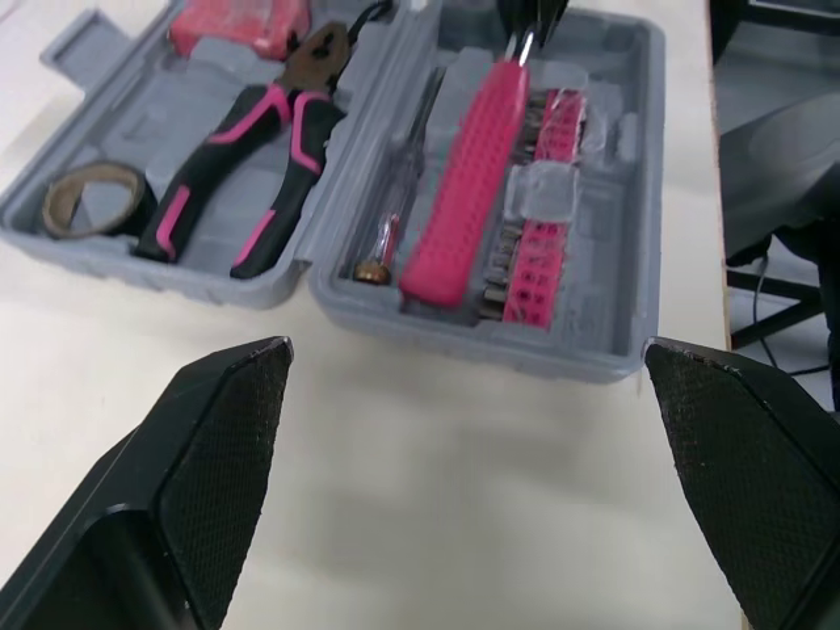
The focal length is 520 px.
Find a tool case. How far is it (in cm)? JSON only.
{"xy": [638, 156], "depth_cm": 21.6}
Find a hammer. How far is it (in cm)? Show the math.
Position in the image: (473, 184)
Edge pixels: (456, 138), (509, 157)
Apparent size = √((509 - 456)² + (157 - 138)²) = 56 px
True size ≈ 2.2 cm
Distance = focal length × true size / apparent size = 520 × 2.2 / 56 = 20.4 cm
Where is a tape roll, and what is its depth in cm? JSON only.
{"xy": [89, 206], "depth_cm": 20.9}
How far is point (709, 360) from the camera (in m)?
0.082
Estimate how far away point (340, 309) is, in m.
0.177
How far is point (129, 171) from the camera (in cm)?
21.6
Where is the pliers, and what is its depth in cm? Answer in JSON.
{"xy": [309, 142], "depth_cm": 21.7}
